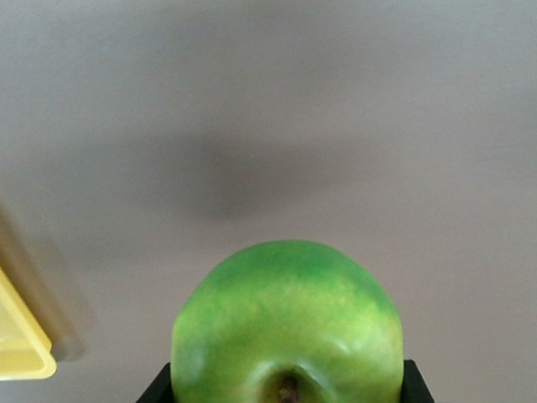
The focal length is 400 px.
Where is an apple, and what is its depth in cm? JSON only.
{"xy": [288, 354], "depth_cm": 11.7}
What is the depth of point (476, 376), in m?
0.505
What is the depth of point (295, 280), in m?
0.123
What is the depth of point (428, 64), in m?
0.309
